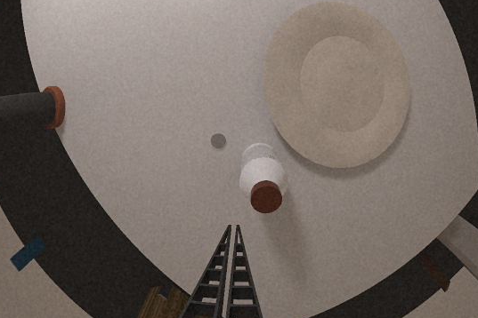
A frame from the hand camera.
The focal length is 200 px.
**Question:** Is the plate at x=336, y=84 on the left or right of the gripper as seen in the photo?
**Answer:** Right.

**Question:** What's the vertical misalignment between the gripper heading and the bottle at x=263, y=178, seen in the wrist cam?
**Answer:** Up 2.4 cm.

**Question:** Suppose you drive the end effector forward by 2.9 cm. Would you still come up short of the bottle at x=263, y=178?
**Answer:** Yes.

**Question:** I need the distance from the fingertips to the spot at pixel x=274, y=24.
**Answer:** About 26.8 cm.

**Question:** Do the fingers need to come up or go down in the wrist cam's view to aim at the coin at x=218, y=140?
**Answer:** Up.

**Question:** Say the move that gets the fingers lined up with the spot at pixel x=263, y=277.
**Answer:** Right 4.7 cm, down 26.4 cm.

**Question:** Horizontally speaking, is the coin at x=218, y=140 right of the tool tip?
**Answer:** No.

